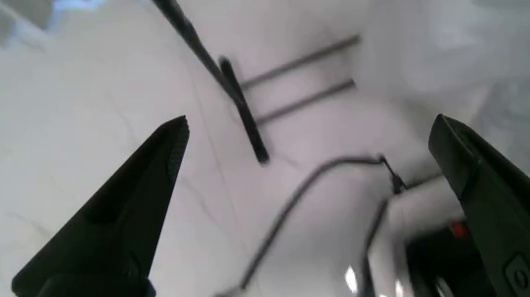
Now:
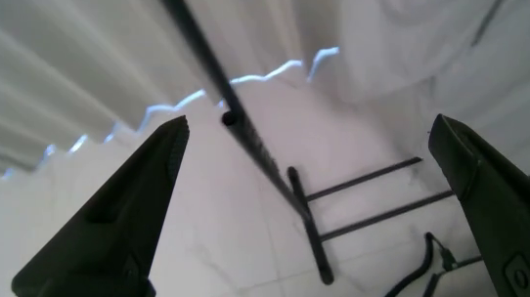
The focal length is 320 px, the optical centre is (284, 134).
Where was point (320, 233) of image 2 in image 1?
[255, 119]
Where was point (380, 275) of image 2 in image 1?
[312, 151]
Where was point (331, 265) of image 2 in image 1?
[267, 147]
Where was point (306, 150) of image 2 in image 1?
[238, 41]
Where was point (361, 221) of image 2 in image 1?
[294, 105]
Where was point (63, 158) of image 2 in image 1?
out of view
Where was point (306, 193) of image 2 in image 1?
[240, 83]
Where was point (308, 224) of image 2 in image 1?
[243, 112]
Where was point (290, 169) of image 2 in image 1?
[223, 61]
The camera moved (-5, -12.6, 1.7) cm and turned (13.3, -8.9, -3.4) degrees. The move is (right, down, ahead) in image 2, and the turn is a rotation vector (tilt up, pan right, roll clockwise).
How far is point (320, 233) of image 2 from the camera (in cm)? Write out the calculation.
In image 1: (255, 119)
Lens distortion: small
Corrected for the turn = (255, 119) rotated by (-13.3, 8.9, 3.4) degrees = (304, 194)
Disparity in y = 194 − 233 = -39 px
Pixels from centre = 194 − 134 = 60 px
Depth = (focal length × move down − pixels from centre × move ahead) ÷ disparity = (320 × (-12.6) − 60 × 1.7) ÷ (-39) = (-4032 − 102) ÷ (-39) = -4134 ÷ (-39) = 106.0 cm
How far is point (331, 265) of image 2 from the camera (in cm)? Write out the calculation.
In image 1: (267, 147)
Lens distortion: small
Corrected for the turn = (267, 147) rotated by (-13.3, 8.9, 3.4) degrees = (314, 224)
Disparity in y = 224 − 265 = -41 px
Pixels from centre = 224 − 134 = 90 px
Depth = (focal length × move down − pixels from centre × move ahead) ÷ disparity = (320 × (-12.6) − 90 × 1.7) ÷ (-41) = (-4032 − 153) ÷ (-41) = -4185 ÷ (-41) = 102.1 cm
